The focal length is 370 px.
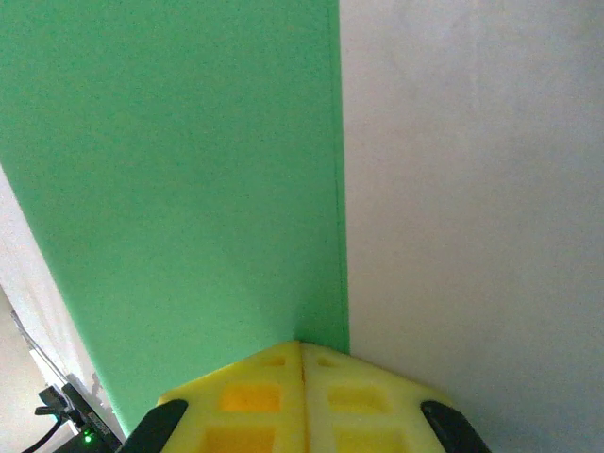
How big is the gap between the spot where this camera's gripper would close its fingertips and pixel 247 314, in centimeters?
1.9

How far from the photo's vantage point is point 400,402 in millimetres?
64

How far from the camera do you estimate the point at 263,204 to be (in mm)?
75

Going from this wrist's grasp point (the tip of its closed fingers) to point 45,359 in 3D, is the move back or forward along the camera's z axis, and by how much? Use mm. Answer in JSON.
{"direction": "forward", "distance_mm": 439}

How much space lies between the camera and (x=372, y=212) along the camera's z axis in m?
0.062

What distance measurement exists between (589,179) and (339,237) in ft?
0.122

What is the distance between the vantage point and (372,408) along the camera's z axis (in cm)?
7.1

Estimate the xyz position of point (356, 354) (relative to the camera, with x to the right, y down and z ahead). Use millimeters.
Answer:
(12, 27, 79)

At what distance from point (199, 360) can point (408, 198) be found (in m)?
0.088

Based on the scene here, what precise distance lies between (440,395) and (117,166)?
3.47 inches

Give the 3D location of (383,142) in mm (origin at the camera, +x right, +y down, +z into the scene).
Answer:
(12, -12, 55)

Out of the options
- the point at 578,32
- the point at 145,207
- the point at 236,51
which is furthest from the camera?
the point at 145,207

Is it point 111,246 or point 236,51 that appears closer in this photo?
point 236,51

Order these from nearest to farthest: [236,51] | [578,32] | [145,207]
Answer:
[578,32]
[236,51]
[145,207]

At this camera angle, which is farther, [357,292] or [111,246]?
[111,246]

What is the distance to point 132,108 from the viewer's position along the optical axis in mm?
82

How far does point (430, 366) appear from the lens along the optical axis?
0.221ft

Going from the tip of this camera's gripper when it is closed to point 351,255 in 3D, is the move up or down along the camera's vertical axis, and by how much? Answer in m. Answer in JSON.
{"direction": "up", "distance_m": 0.028}

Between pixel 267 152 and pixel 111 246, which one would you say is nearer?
pixel 267 152

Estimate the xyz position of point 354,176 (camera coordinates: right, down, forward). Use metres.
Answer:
(0.009, -0.008, 0.060)

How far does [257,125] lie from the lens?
67 mm

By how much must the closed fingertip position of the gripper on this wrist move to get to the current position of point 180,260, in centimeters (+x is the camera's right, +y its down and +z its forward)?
(-3.3, -2.5, 0.3)

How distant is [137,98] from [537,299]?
0.273ft

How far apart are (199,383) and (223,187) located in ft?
0.128

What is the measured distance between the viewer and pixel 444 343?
63 millimetres

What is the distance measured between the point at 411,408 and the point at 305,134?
0.049 metres

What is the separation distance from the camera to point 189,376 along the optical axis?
0.123 m
